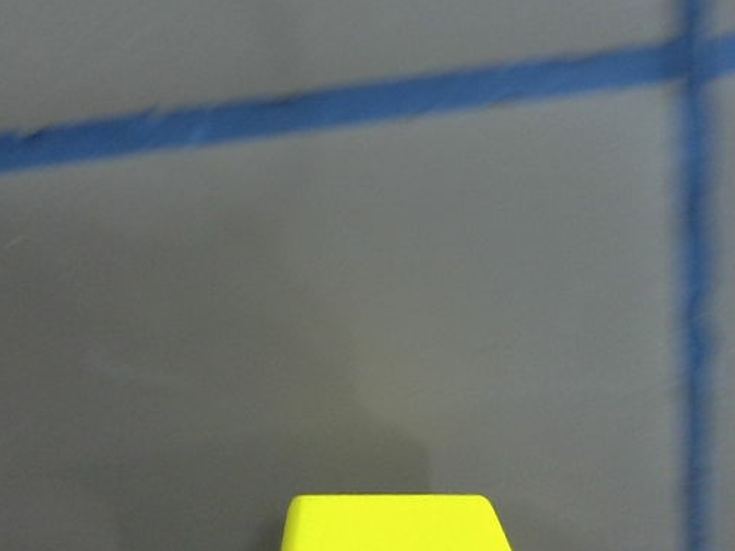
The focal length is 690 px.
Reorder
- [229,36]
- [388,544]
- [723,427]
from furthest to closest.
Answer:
[723,427]
[229,36]
[388,544]

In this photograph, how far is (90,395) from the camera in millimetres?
176

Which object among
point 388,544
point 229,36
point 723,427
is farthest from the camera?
point 723,427

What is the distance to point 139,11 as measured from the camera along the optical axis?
0.16m

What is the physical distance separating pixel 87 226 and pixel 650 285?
5.74 inches

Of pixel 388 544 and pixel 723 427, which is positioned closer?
pixel 388 544

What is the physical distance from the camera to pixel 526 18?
0.17m

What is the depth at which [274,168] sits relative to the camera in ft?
0.56

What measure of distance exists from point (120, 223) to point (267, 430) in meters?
0.07

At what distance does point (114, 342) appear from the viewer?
17.5 cm

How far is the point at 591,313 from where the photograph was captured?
0.597 feet

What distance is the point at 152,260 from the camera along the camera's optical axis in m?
0.17

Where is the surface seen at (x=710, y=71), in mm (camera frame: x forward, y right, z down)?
(175, 87, -52)

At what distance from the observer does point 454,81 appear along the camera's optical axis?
17.1 cm

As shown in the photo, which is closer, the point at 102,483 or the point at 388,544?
the point at 388,544

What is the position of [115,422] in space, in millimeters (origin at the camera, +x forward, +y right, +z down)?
(178, -66, 38)

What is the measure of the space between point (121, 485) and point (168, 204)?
0.07m

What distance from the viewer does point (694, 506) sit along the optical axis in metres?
0.19

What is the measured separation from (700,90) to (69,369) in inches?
6.93

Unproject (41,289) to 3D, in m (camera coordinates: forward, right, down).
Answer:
(0.172, -0.083, 0.004)

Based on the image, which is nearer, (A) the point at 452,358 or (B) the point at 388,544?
(B) the point at 388,544

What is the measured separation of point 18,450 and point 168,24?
11.6cm

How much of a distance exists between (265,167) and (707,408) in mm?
134
